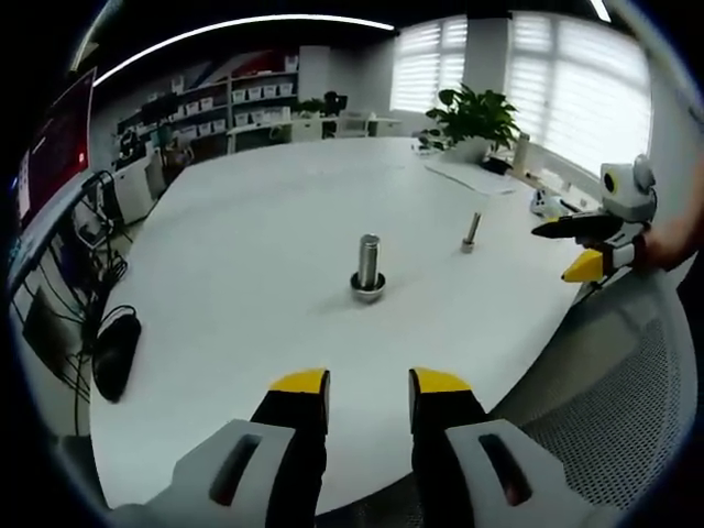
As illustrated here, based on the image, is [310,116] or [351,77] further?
[351,77]

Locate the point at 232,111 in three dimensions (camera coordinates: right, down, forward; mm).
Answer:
(-2753, -3230, 3431)

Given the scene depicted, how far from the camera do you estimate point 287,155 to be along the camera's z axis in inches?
29.39

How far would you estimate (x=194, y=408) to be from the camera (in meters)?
0.13

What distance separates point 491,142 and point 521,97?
176.6 cm

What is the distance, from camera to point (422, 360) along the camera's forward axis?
0.19 metres

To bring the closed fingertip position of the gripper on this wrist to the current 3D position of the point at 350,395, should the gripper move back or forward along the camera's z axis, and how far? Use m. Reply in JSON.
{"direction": "forward", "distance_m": 0.041}

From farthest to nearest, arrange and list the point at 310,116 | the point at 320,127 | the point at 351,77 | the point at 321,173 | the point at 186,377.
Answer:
1. the point at 351,77
2. the point at 310,116
3. the point at 320,127
4. the point at 321,173
5. the point at 186,377

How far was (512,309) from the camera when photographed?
0.24 m

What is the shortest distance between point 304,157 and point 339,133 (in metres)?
2.42

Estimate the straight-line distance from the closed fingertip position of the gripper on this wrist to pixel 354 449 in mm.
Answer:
80

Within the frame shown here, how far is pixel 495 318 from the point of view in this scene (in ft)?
0.75

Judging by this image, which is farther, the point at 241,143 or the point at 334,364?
the point at 241,143

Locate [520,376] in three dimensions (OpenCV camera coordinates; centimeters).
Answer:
(15.0, 10.6, 17.1)

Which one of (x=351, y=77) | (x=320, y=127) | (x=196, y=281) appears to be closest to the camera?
(x=196, y=281)

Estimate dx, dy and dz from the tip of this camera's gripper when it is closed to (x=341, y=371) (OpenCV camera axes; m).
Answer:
(-0.018, 0.036, 0.057)

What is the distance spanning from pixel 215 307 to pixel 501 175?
39.49 inches

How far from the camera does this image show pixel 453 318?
229 mm

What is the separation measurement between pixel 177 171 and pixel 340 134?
2727 millimetres

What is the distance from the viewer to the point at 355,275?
24.7 cm

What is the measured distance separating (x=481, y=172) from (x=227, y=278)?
867 millimetres

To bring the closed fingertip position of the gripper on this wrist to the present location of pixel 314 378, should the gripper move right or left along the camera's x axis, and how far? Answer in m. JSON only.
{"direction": "left", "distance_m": 0.020}

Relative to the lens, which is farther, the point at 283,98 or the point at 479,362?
the point at 283,98

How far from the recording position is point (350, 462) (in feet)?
0.40

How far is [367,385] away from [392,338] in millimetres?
53

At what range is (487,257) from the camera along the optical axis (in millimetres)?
320

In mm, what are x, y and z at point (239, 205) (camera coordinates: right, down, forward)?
(-259, -128, 416)
